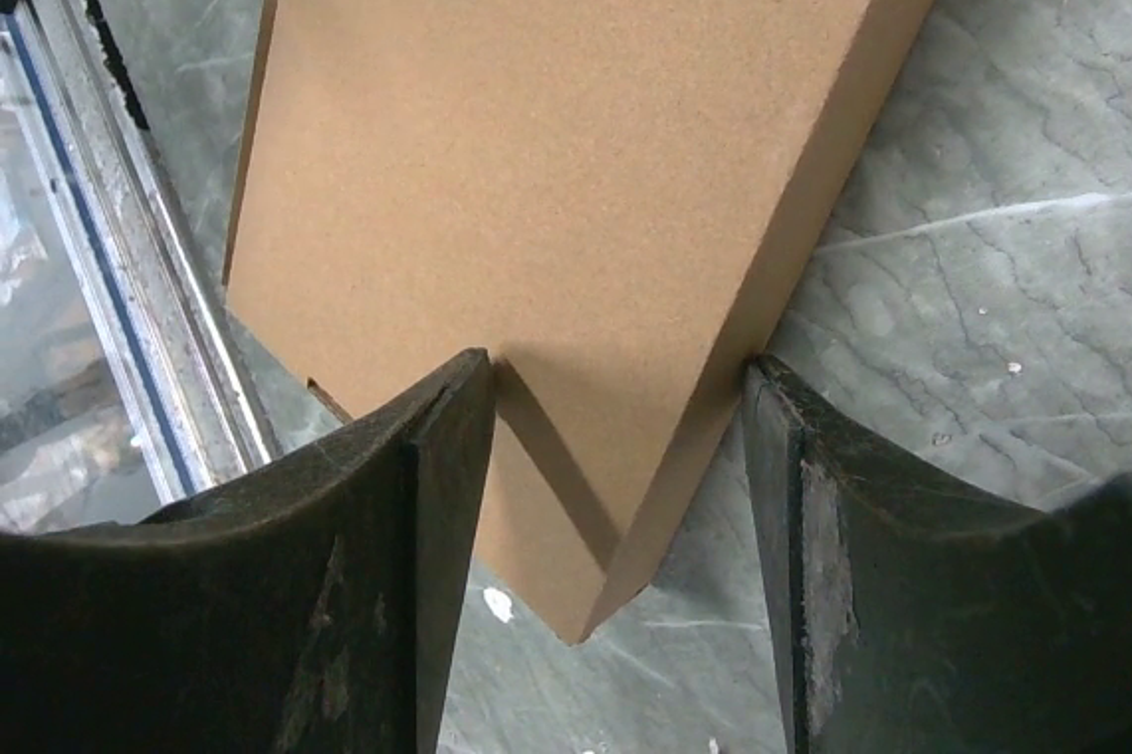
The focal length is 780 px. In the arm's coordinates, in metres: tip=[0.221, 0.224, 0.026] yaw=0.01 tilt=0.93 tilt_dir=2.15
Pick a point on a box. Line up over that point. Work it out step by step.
Box: pixel (587, 44)
Going straight down, the gripper lands at: (633, 360)
Offset right in the picture: about 0.003 m
Offset up in the picture: about 0.057 m
Picture right, in the arm's axes = (cos(yaw), sin(yaw)) = (cos(0.01), sin(0.01)) = (1.000, 0.010)
Picture up, in the arm's axes = (-sin(yaw), cos(yaw)) = (-0.010, 1.000)
Move = offset right * picture right + offset up * picture up = 0.003 * (1.000, 0.010) + 0.057 * (-0.010, 1.000) = (0.002, 0.057) m
New position = tip + move = (0.221, 0.224) + (0.002, 0.057) = (0.223, 0.281) m
Length of the move = sqrt(0.002^2 + 0.057^2) = 0.057 m
Already lined up (within 0.02 m)? 0.057 >= 0.02, so no
